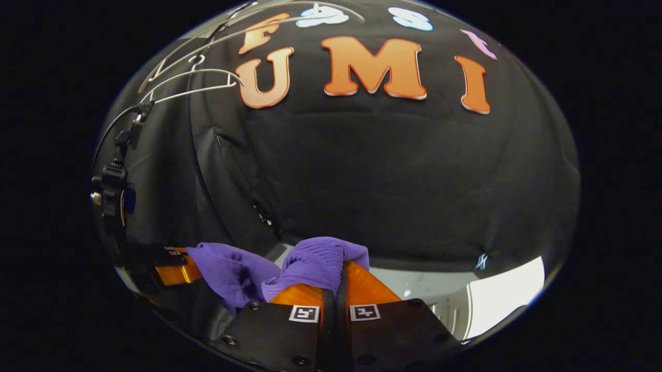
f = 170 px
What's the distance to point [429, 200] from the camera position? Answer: About 62.9 cm.
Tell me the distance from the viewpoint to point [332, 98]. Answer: 52.4 cm or so.
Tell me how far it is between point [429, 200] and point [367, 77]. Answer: That's roughly 61.1 cm.
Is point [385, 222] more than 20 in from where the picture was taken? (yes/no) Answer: yes
